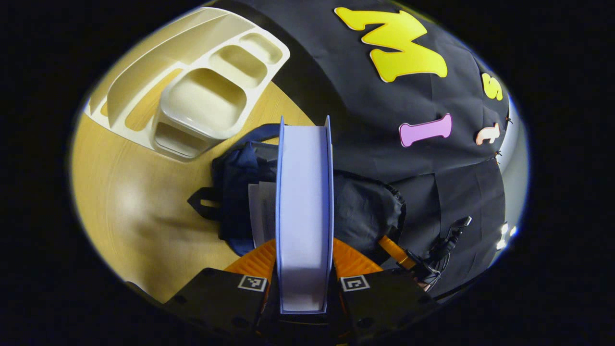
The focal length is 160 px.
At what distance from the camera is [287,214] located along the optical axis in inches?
3.94

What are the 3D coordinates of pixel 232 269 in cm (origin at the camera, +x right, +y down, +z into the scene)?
(-5.0, 7.3, 7.5)

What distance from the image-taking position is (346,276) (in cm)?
7.3

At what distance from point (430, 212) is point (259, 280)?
1111mm

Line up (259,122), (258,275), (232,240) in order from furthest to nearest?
(259,122) > (232,240) > (258,275)

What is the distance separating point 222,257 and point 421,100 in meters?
0.773

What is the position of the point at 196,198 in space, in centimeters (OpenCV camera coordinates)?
(-19.2, 4.7, 21.0)

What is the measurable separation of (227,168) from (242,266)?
8.24 inches

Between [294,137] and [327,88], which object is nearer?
[294,137]

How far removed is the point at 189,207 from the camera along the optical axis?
19.7 centimetres

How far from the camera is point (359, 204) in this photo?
30.4 cm

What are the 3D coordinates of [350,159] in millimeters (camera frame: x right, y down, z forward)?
(206, -80, 696)

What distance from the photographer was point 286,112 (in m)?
0.479

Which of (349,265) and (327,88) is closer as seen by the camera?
(349,265)

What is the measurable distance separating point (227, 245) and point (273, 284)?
23.0 cm

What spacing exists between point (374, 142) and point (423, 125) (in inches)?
10.26

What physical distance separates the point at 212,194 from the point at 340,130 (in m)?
0.583

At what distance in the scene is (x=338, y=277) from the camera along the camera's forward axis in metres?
0.073

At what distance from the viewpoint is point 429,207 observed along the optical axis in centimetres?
72.4

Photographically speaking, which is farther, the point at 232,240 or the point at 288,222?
the point at 232,240

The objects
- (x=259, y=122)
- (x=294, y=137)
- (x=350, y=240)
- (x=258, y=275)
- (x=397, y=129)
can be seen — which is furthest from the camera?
(x=397, y=129)

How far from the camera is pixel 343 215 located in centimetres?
30.1

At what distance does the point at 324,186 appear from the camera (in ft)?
0.339
